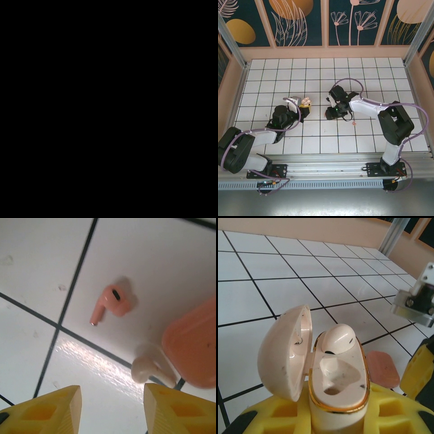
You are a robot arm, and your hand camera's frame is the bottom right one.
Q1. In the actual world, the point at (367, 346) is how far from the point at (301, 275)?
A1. Estimated: 21.6 cm.

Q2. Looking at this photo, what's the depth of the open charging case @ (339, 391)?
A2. I'd estimate 6.5 cm.

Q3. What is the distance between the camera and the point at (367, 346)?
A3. Roughly 30.5 cm.

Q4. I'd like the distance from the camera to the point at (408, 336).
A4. It's about 37.1 cm away.

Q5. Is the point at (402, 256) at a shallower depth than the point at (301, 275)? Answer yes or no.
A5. No.

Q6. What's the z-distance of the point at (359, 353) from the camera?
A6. I'd estimate 8.0 cm.

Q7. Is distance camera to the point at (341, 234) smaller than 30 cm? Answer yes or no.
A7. No.

